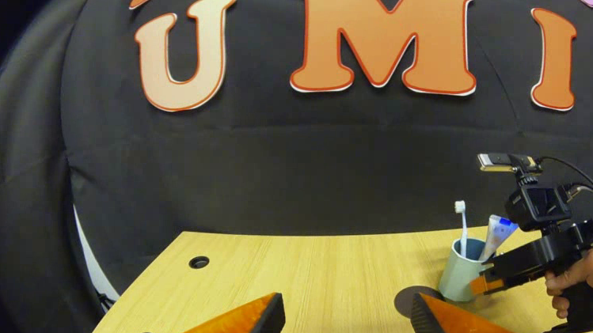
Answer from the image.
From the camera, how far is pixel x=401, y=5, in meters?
About 0.367 m
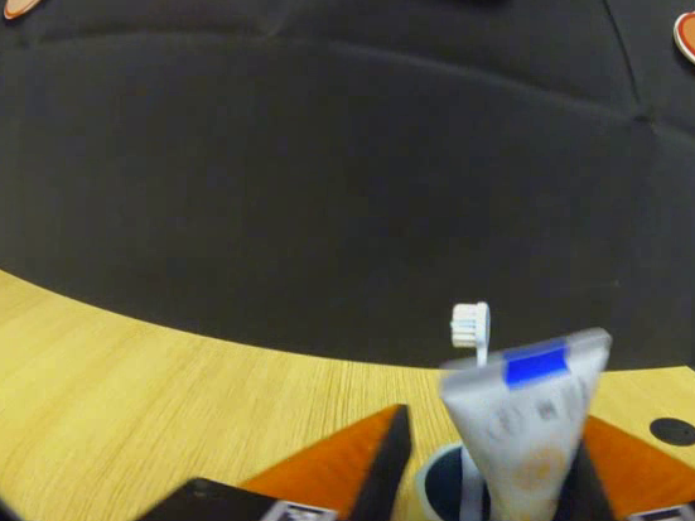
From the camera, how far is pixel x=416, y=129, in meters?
About 0.309 m
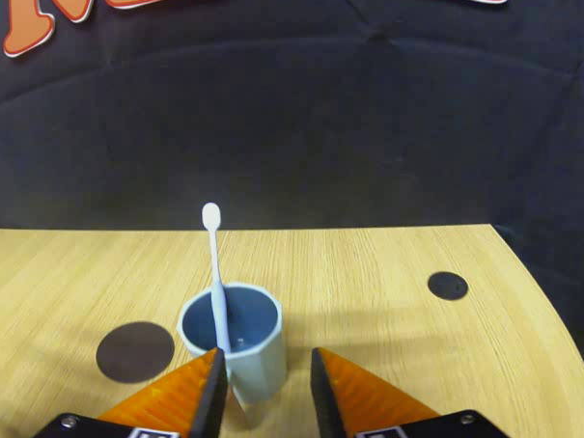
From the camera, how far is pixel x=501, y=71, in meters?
About 0.274 m
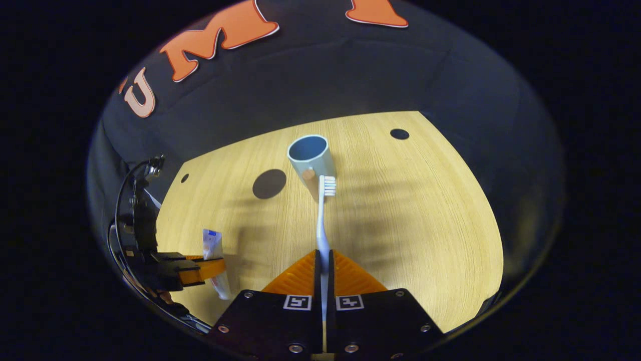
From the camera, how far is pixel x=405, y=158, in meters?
About 0.351 m
